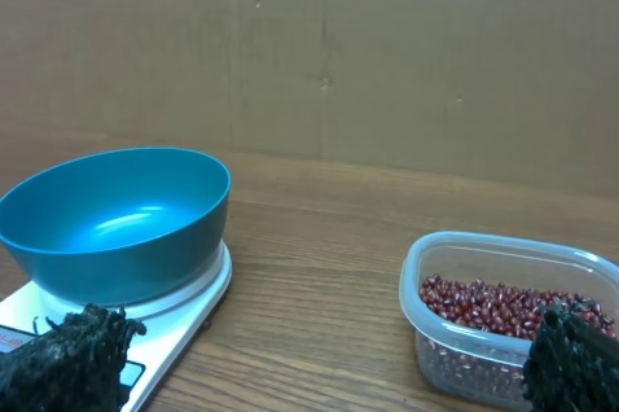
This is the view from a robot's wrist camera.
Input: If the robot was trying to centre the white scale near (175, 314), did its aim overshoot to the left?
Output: no
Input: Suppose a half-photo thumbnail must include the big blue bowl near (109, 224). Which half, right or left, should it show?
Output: left
